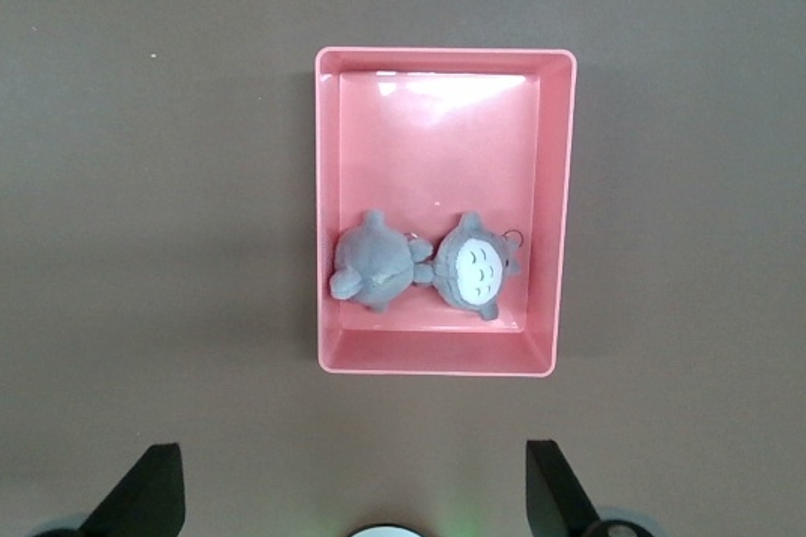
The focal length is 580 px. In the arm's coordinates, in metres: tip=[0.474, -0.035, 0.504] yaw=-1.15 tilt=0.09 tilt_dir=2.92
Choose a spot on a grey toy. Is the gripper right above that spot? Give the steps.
Grey toy: at (378, 260)
Where the gripper would land: (401, 210)
Error right in the image ≈ -0.024 m
Error up in the image ≈ -0.043 m
Image right, in the arm's axes = (cos(yaw), sin(yaw)) = (cos(-1.15), sin(-1.15)) = (0.408, -0.913)
Image up, in the arm's axes = (-sin(yaw), cos(yaw)) = (0.913, 0.408)
Move = error right · image right + error up · image up = -0.024 · (0.408, -0.913) + (-0.043) · (0.913, 0.408) = (-0.049, 0.004) m
Target = tip + move = (0.474, -0.035) + (-0.049, 0.004) = (0.425, -0.031) m
Distance to move = √((-0.049)² + 0.004²) = 0.049 m
Lined up (within 0.02 m)? 0.049 ≥ 0.02, so no
